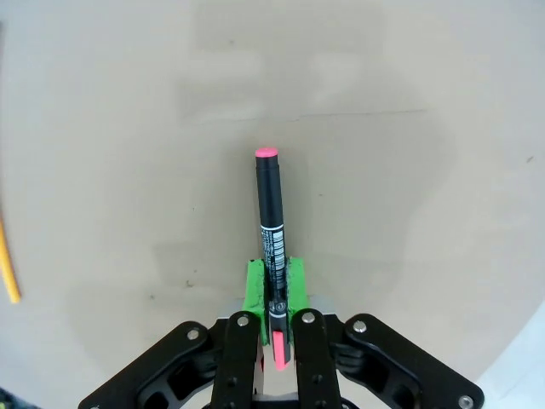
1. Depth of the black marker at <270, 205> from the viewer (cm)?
12.4 centimeters
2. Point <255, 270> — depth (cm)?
13.6 centimeters
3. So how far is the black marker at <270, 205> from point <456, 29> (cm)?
11.9 centimeters
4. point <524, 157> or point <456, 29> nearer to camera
point <456, 29>
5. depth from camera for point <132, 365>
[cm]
7.9 centimeters
